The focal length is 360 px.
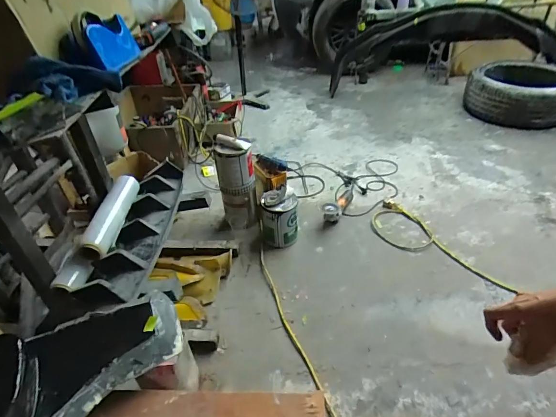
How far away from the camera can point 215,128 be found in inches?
95.24

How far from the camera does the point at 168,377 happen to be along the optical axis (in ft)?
3.37

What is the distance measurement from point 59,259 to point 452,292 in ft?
5.71

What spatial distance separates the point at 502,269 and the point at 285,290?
900 mm

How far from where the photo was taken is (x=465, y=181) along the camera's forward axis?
2.03 metres

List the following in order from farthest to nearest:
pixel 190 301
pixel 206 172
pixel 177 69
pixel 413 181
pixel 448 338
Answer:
pixel 177 69
pixel 206 172
pixel 413 181
pixel 190 301
pixel 448 338

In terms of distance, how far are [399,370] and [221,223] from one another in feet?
3.52

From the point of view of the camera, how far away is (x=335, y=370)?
46.88 inches

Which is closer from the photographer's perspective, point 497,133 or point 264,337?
point 264,337

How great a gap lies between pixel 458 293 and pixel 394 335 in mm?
334

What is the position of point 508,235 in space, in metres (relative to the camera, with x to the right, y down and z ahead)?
(1.045, 0.125, 1.636)

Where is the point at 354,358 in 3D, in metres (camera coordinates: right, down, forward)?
(0.260, 0.512, 1.220)

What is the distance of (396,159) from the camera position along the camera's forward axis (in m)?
2.25

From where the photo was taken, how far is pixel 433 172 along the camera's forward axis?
2.11m

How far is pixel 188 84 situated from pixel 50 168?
126.0cm

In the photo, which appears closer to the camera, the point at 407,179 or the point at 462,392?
the point at 462,392

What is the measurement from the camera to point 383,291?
144.2cm

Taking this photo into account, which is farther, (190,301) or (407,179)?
(407,179)

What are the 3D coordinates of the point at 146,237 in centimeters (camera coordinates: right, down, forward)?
(-46.0, 10.3, 126.3)

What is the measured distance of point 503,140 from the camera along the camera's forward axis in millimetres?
2343

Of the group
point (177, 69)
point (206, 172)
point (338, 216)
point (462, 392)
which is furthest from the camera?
point (177, 69)

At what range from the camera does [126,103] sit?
247.8 centimetres

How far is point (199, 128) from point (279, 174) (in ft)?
2.75
